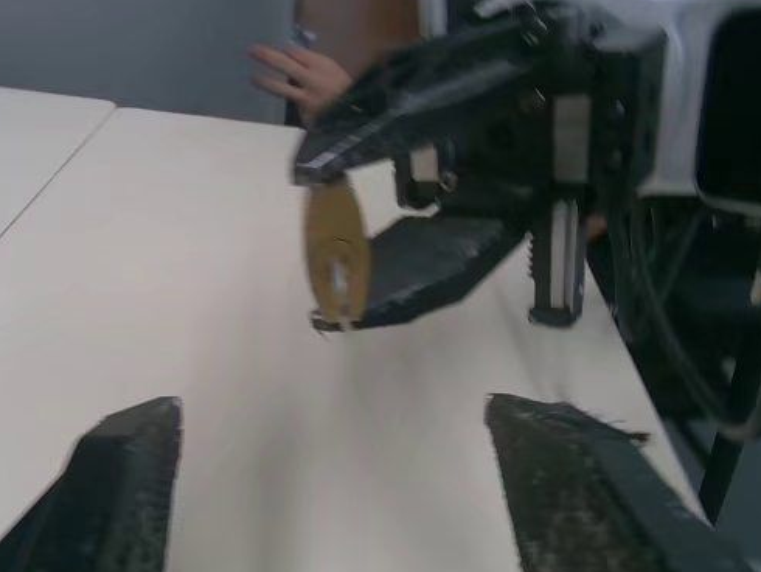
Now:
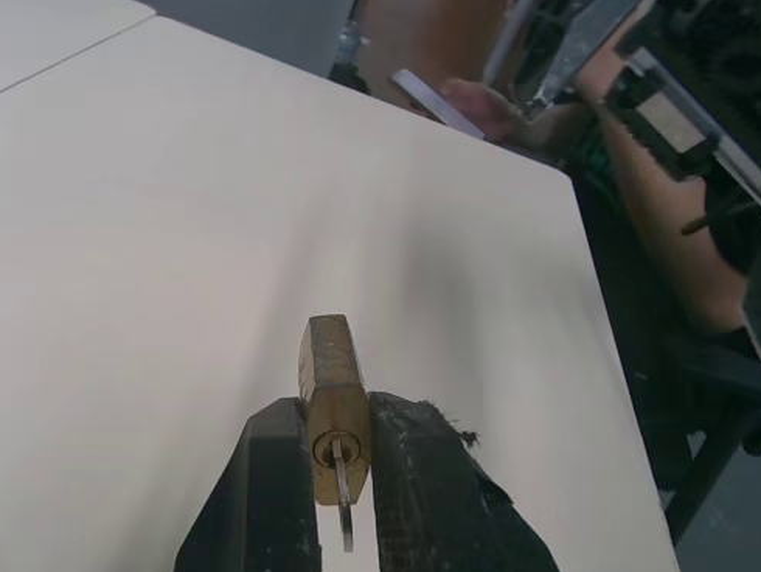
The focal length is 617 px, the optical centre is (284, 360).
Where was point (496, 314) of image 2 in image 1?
[478, 296]
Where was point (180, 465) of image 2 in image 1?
[204, 530]
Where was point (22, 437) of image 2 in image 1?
hidden
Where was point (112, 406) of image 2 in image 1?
hidden
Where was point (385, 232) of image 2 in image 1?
hidden
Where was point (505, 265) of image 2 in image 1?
hidden
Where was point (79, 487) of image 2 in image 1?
out of view
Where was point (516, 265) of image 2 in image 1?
hidden
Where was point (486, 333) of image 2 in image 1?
[471, 318]
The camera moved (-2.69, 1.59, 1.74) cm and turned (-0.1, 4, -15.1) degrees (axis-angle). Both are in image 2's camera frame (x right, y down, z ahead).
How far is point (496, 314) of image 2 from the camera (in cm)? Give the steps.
In image 1: (478, 296)
Lens distortion: small
Corrected for the turn = (478, 296) rotated by (0.1, -4, 15.1) degrees = (442, 342)
Disparity in x = 442 - 496 = -54 px
Pixels from centre = 442 - 284 = 158 px
Depth = (focal length * move right - pixels from centre * move ahead) / disparity = (617 * (-2.69) - 158 * 1.74) / (-54) = (-1659.73 - 274.92) / (-54) = -1934.65 / (-54) = 35.8 cm
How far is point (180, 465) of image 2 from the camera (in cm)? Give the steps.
In image 1: (204, 530)
Lens distortion: small
Corrected for the turn = (204, 530) rotated by (0.1, -4, 15.1) degrees = (118, 498)
Disparity in x = 118 - 180 = -62 px
Pixels from centre = 118 - 284 = -166 px
Depth = (focal length * move right - pixels from centre * move ahead) / disparity = (617 * (-2.69) - (-166) * 1.74) / (-62) = (-1659.73 - (-288.84)) / (-62) = -1370.89 / (-62) = 22.1 cm
